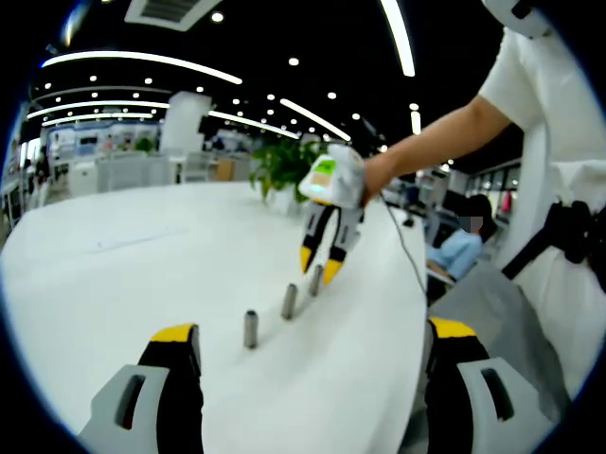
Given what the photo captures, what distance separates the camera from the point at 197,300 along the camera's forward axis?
254mm

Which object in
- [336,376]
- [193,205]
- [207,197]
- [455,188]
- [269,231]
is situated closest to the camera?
[336,376]

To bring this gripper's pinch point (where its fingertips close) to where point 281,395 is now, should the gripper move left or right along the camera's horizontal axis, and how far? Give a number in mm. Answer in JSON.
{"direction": "left", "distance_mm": 32}

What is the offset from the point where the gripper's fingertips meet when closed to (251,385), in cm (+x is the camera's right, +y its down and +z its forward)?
(-6.4, 10.1, 4.2)

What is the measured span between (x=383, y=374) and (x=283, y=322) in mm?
155

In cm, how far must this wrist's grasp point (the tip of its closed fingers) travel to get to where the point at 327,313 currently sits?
19.9

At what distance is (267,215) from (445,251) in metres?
0.99

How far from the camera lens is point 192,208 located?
613 millimetres

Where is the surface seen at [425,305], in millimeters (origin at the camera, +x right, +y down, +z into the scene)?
(247, 159, 357)

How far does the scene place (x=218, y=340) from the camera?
0.660 feet

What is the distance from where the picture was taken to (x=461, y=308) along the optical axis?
264 millimetres

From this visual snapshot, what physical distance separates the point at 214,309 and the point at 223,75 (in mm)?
4501

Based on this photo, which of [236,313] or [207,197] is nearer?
[236,313]

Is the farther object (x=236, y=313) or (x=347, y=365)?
(x=236, y=313)

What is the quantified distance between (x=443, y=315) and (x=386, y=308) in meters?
0.12

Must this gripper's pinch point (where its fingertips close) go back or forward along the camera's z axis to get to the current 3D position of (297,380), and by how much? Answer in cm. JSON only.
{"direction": "forward", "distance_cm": 6.1}

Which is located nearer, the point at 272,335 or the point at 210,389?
the point at 210,389

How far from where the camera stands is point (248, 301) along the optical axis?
0.29 m

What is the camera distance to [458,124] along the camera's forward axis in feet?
0.71

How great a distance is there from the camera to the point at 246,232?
1.755 feet

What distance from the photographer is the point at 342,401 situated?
156 mm

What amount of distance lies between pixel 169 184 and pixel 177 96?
16.042 ft

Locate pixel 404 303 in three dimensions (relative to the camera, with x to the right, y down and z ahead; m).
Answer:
(0.194, 0.146, 0.359)

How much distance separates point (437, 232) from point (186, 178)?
3.70m

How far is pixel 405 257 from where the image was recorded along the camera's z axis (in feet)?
1.98

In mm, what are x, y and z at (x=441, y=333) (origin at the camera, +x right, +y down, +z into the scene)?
(66, 51, 75)

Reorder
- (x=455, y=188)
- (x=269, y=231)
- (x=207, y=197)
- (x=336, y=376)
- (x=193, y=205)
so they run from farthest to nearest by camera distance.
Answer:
1. (x=455, y=188)
2. (x=207, y=197)
3. (x=193, y=205)
4. (x=269, y=231)
5. (x=336, y=376)
